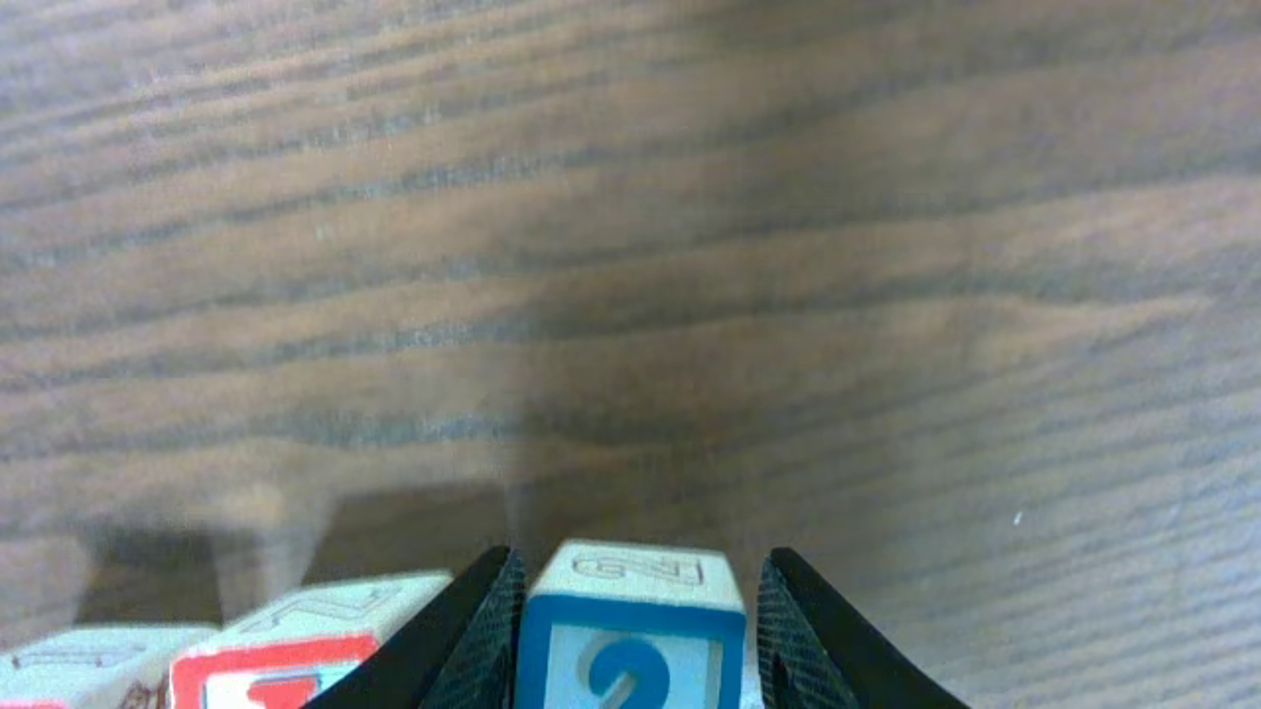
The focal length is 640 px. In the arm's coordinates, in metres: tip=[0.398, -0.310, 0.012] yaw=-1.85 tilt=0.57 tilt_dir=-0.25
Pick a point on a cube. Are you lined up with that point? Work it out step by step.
Cube: at (633, 623)
Where the gripper would land: (628, 581)
Offset right in the picture ~ 0.002 m
Offset up in the picture ~ -0.002 m
Picture right, in the arm's axes = (cos(yaw), sin(yaw)) = (cos(-1.85), sin(-1.85)) = (-0.276, -0.961)
Picture up, in the arm's axes = (-sin(yaw), cos(yaw)) = (0.961, -0.276)
Move = offset right * picture right + offset up * picture up = 0.002 * (-0.276, -0.961) + (-0.002) * (0.961, -0.276) = (-0.002, -0.001) m
New position = tip + move = (0.398, -0.310) + (-0.002, -0.001) = (0.396, -0.311) m
Length of the move = sqrt((-0.002)**2 + (-0.001)**2) = 0.002 m
Lined up (within 0.02 m)? 0.002 < 0.02, so yes
